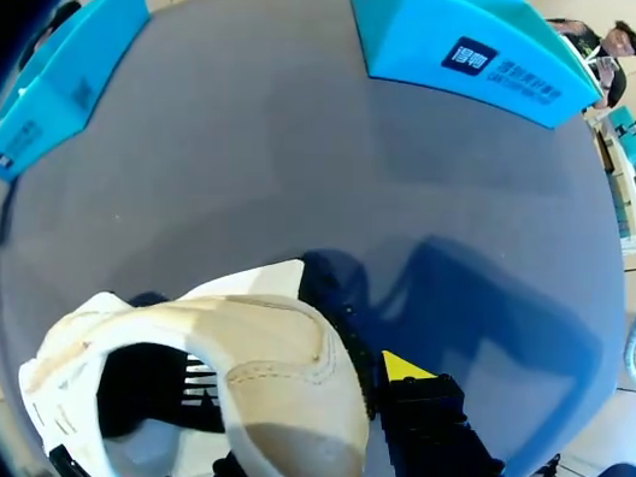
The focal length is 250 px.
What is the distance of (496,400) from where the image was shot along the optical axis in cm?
19.8

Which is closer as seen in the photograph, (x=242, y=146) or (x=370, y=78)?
(x=242, y=146)

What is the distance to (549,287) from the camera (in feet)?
0.758

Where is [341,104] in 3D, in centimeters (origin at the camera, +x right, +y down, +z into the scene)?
(2.0, -14.7, 24.8)

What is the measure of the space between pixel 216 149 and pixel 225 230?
8.4 centimetres

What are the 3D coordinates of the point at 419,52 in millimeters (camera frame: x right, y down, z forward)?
(100, -211, 209)

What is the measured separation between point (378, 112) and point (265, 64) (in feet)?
0.500

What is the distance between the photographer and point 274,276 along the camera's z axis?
114mm

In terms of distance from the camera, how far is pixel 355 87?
25.5 cm

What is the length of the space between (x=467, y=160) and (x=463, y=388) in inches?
10.23

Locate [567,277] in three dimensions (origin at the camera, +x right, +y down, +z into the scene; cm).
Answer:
(37.0, 5.0, 23.7)

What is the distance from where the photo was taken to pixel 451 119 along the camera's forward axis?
260mm

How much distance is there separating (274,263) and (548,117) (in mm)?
483

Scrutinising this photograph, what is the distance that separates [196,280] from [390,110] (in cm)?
26.3

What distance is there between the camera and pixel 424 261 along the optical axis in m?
0.222

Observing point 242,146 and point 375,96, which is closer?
point 242,146

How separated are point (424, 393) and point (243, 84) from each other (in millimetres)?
317

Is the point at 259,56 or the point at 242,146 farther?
the point at 259,56

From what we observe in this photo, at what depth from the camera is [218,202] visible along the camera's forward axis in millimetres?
219

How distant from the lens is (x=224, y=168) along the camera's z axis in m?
0.225

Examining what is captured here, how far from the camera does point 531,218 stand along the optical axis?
0.808ft
